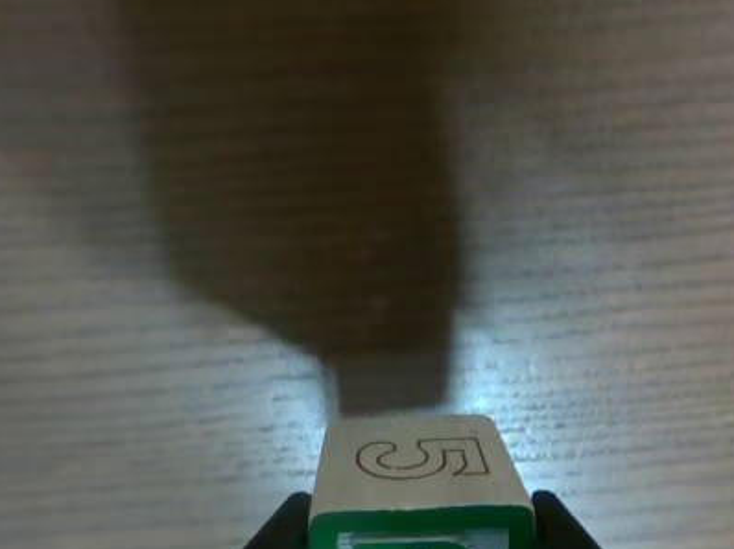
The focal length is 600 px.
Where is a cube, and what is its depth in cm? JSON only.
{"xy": [419, 529], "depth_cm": 7.6}
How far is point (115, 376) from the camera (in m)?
0.118
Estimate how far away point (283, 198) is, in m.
0.108
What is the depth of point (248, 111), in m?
0.102
